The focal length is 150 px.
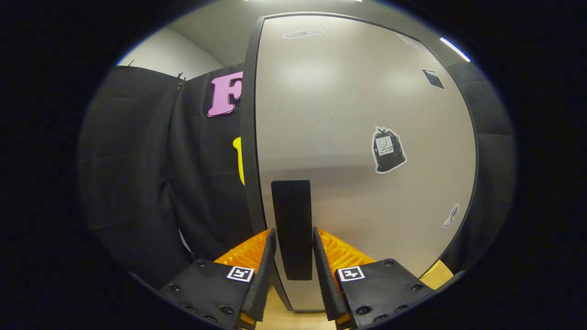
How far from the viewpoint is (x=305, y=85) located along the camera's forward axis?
0.412 feet

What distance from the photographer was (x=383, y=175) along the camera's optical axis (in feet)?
0.423

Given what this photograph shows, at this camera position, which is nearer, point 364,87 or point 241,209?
point 364,87

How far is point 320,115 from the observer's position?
0.128 meters

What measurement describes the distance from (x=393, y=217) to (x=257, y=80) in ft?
0.770

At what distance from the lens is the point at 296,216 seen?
121 millimetres

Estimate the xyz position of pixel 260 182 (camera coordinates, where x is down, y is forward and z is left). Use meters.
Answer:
(0.015, 0.136, 0.032)

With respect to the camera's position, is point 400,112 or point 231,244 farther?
point 231,244

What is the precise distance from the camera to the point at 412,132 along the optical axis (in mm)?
121

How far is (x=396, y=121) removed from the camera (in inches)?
4.78

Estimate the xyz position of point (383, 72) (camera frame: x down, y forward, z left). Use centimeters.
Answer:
(-13.3, 11.5, -11.0)

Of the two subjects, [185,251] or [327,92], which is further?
[185,251]

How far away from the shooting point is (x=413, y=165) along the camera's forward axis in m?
0.125

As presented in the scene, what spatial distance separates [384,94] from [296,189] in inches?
5.96

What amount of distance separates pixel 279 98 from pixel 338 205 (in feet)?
0.436

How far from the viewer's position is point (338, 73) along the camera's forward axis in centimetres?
12.1

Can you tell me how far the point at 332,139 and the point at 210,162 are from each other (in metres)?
0.788

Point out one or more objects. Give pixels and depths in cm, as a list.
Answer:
- cabinet door (357, 115): 12.5 cm
